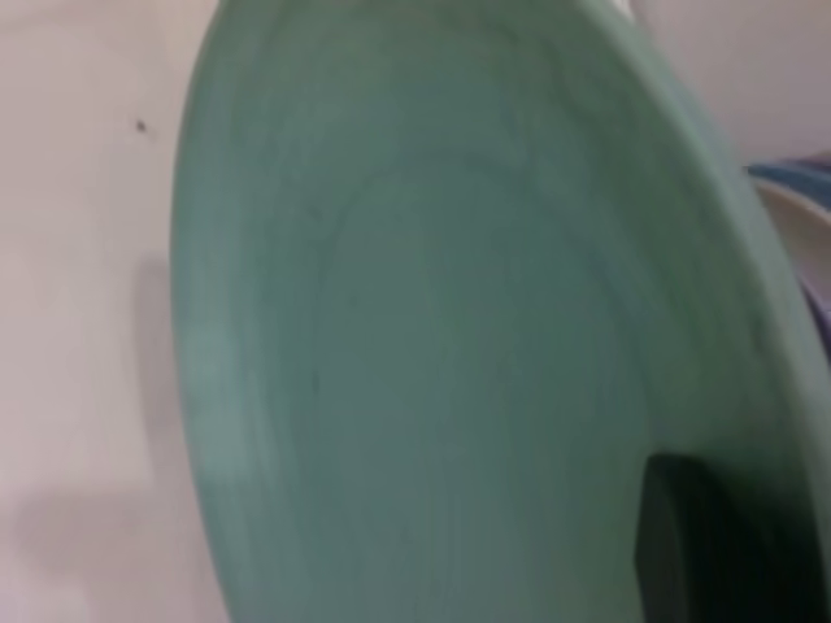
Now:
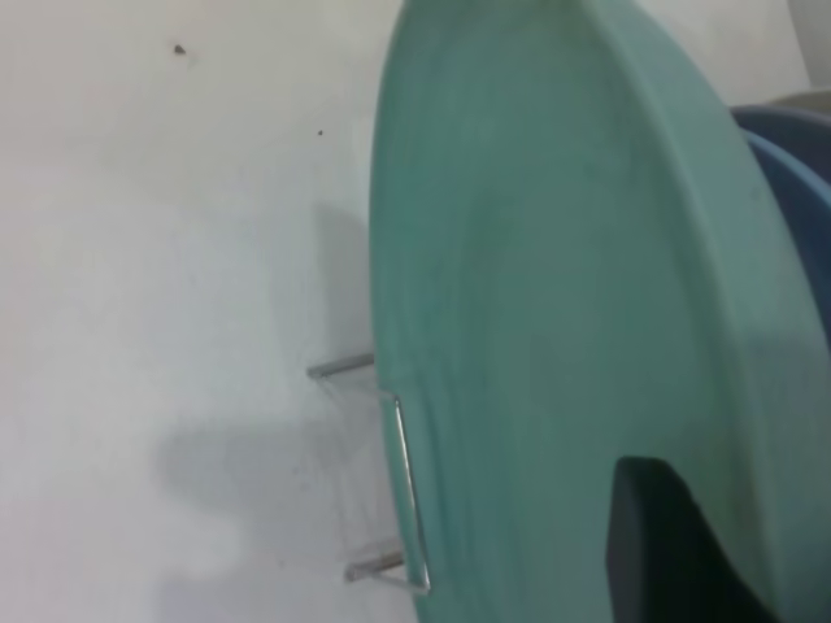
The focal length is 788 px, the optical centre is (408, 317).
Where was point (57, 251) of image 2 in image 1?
[23, 294]
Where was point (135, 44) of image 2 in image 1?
[95, 106]
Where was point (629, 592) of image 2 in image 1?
on the gripper
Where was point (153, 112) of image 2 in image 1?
[112, 167]
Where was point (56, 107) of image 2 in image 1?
[21, 161]
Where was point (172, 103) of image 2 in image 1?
[129, 159]
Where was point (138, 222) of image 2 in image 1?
[98, 268]
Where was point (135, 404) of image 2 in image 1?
[97, 436]
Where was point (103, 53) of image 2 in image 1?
[65, 113]
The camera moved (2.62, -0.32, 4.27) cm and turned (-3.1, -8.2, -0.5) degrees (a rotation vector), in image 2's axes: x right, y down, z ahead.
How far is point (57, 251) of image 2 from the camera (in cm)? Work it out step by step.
In image 1: (23, 294)
Lens distortion: small
Without the rotation = (23, 294) rotated by (3.1, 8.2, 0.5) degrees = (154, 251)
Disparity in x = 154 - 57 = 97 px
Pixels from centre = 154 - 408 = -254 px
Depth = (focal length · move right - pixels from centre · move ahead) / disparity = (788 · 2.62 - (-254) · 4.27) / 97 = (2064.56 - (-1084.58)) / 97 = 3149.14 / 97 = 32.5 cm
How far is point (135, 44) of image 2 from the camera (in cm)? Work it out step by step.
In image 1: (95, 106)
Lens distortion: small
Without the rotation = (95, 106) rotated by (3.1, 8.2, 0.5) degrees = (218, 68)
Disparity in x = 218 - 135 = 83 px
Pixels from centre = 218 - 408 = -190 px
Depth = (focal length · move right - pixels from centre · move ahead) / disparity = (788 · 2.62 - (-190) · 4.27) / 83 = (2064.56 - (-811.3)) / 83 = 2875.86 / 83 = 34.6 cm
